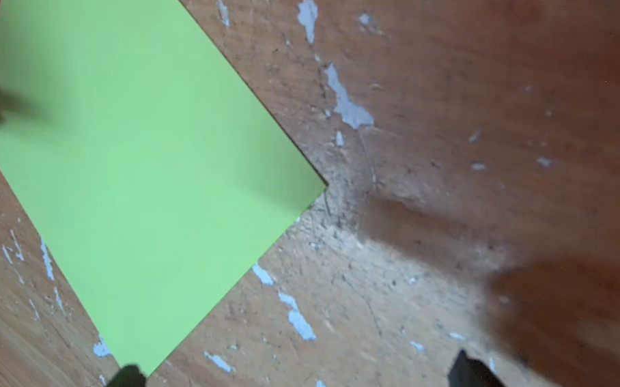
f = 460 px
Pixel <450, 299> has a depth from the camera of 113 millimetres.
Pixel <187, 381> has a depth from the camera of 185 millimetres.
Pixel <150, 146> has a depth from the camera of 155 millimetres.
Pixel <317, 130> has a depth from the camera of 117 millimetres.
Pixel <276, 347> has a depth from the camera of 152 millimetres.
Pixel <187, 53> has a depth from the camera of 133 millimetres.
